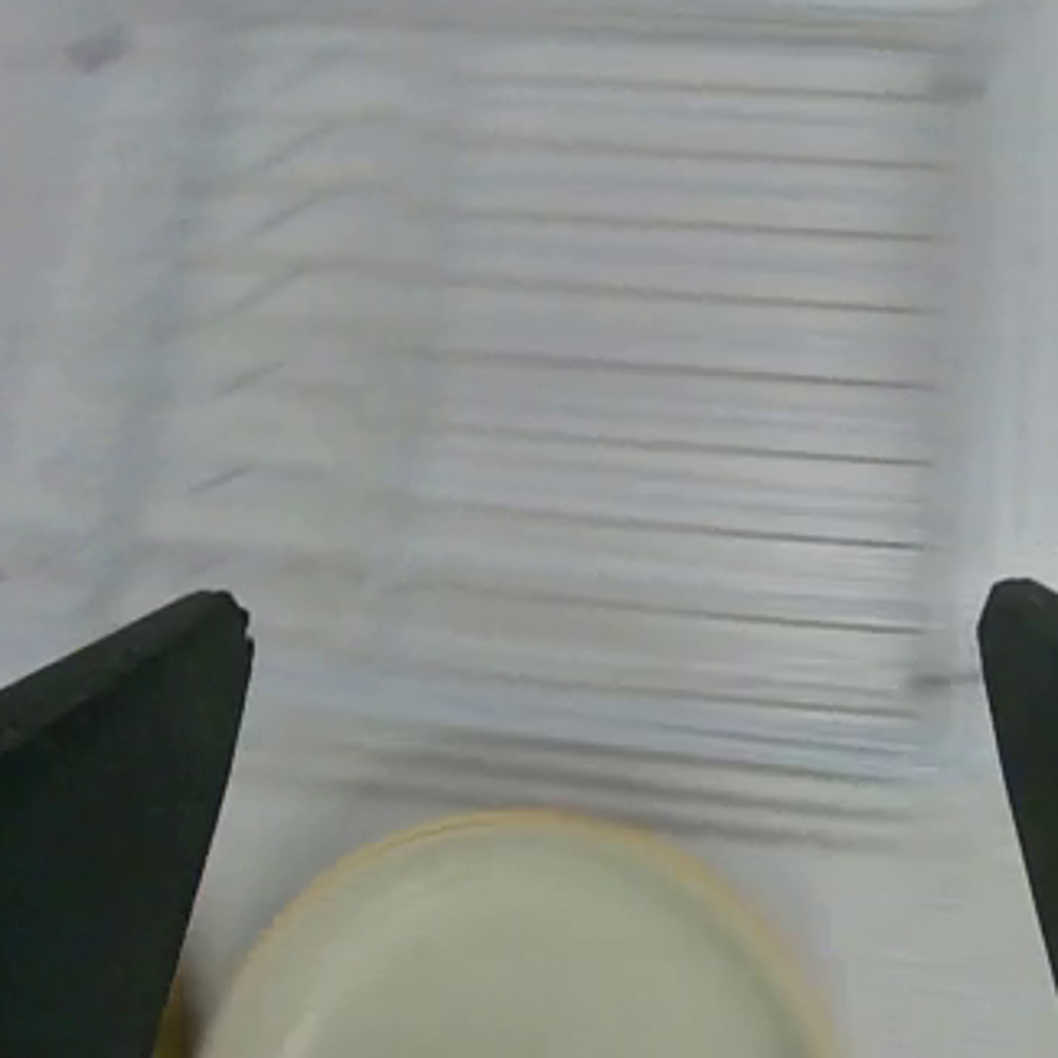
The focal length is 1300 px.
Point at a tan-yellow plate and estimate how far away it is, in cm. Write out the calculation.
Position in the image: (514, 1017)
Opposite edges: (220, 1017), (821, 1017)
Span in pixels = 821 − 220 = 601 px
Actual span ≈ 18.4 cm
Depth = focal length × actual span ÷ span in pixels = 1300 × 18.4 ÷ 601 = 39.8 cm
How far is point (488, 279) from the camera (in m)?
0.50
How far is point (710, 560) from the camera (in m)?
0.47
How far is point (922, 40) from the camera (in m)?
0.51
